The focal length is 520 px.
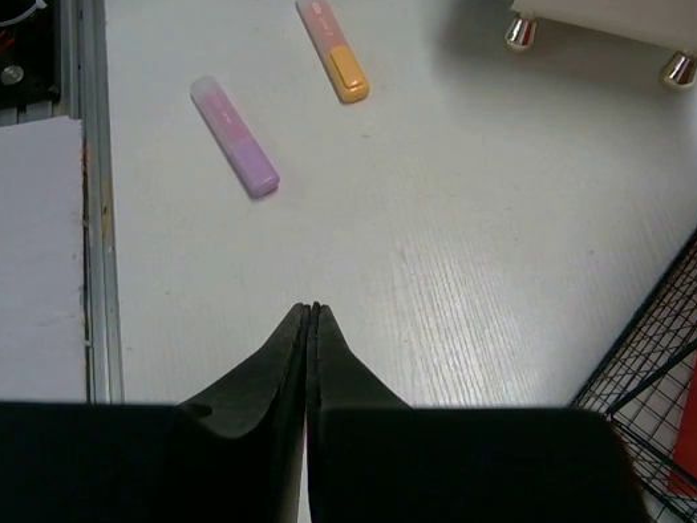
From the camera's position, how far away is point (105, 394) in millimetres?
350

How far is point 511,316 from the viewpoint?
36.3 centimetres

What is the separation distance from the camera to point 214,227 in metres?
0.389

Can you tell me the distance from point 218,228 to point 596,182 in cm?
28.7

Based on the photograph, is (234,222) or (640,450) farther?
(234,222)

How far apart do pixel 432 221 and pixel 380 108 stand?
0.105 m

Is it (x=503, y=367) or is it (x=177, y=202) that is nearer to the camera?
(x=503, y=367)

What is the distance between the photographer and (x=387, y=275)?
374 mm

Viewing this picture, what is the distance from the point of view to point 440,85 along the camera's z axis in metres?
0.424

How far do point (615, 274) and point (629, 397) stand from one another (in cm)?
12.8

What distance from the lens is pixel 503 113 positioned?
41.4 centimetres

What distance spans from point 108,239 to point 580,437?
40.6 cm

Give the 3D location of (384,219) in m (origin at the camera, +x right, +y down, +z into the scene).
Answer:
(0.026, -0.031, 0.388)

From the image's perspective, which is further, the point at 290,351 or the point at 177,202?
the point at 177,202

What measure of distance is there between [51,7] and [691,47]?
51.2 centimetres

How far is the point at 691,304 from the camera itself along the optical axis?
0.360 meters

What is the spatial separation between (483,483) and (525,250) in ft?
1.206

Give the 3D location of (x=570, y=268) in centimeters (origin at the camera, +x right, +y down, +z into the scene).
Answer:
(15.8, 0.5, 37.3)

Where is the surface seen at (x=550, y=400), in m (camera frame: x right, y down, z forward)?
(0.134, 0.092, 0.348)

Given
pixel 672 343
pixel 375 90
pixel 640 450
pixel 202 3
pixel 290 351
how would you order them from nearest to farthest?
1. pixel 290 351
2. pixel 640 450
3. pixel 672 343
4. pixel 375 90
5. pixel 202 3

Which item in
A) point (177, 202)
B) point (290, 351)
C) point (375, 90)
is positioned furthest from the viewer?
point (375, 90)

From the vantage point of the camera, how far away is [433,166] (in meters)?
0.401

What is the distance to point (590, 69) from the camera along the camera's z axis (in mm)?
426
